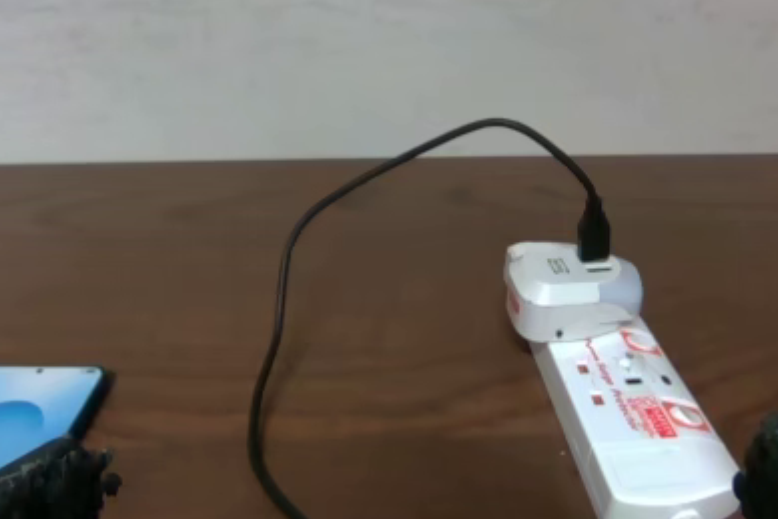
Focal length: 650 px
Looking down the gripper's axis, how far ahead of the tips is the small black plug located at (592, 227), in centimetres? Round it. 25 cm in the pointing direction.
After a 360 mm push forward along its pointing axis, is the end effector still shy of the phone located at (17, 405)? No
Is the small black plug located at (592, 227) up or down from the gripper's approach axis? It's down in the gripper's frame.
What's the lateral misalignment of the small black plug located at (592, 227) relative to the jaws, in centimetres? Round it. Best guess: 10 cm to the right.
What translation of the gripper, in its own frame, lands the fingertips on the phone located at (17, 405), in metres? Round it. Shift 0.20 m to the left, 0.14 m down and 0.19 m forward.
